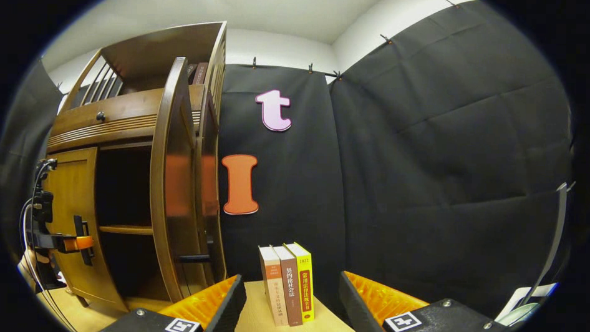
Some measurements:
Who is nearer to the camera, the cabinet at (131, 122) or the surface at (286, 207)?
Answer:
The cabinet at (131, 122).
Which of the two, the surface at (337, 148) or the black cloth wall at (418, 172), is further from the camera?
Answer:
The surface at (337, 148).
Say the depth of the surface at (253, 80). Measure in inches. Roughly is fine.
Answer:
47 inches.
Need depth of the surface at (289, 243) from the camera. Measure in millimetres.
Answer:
1021 millimetres.
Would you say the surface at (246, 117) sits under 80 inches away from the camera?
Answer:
Yes.
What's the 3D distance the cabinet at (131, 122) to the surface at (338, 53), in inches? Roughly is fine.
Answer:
105 inches.
